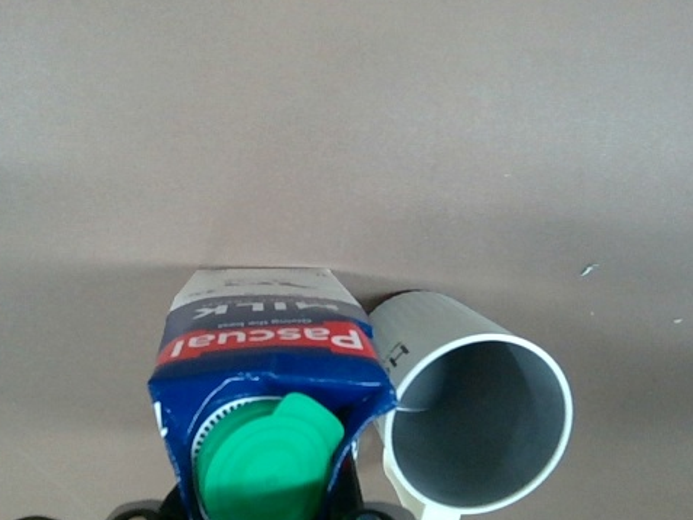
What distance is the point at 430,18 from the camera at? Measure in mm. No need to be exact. 298
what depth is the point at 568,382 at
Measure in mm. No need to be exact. 345
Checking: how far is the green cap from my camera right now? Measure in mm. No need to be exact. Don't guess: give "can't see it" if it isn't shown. 118
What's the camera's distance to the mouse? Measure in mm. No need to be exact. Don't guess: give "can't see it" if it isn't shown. can't see it
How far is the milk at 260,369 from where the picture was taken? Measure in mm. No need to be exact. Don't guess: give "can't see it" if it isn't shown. 128
